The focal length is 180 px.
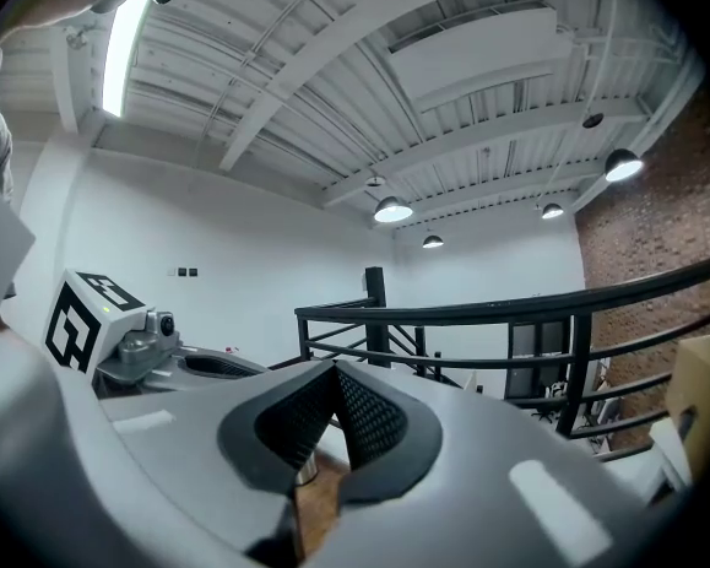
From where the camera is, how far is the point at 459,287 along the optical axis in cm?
501.5

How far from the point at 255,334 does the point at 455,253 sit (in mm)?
5334

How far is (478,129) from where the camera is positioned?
164.4 cm

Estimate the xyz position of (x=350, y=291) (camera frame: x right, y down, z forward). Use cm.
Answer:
(-10.2, 15.6, 386.6)

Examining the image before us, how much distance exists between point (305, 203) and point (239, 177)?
1.198 metres

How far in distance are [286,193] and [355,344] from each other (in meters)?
2.446

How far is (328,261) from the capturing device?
11.000 feet

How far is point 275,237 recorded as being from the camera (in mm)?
2455

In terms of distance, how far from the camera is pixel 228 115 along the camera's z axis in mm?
1255

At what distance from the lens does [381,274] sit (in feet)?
6.937

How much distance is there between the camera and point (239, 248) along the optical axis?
2.029 metres

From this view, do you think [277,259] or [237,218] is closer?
[237,218]

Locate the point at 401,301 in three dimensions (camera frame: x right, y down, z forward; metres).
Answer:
(1.501, 0.561, 5.917)

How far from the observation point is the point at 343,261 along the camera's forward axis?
3.734m

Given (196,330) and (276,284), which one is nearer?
(196,330)

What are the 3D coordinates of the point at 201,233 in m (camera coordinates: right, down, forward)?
(-1.726, -0.543, 1.640)

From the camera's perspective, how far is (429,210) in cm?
391.7

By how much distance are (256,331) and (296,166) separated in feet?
8.158

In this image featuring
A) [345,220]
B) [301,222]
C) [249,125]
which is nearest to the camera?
[249,125]

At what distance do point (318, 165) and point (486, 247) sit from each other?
15.677ft

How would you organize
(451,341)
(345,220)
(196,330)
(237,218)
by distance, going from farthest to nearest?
1. (451,341)
2. (345,220)
3. (237,218)
4. (196,330)

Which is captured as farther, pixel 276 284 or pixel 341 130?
pixel 276 284

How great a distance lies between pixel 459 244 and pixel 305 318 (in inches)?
206.53
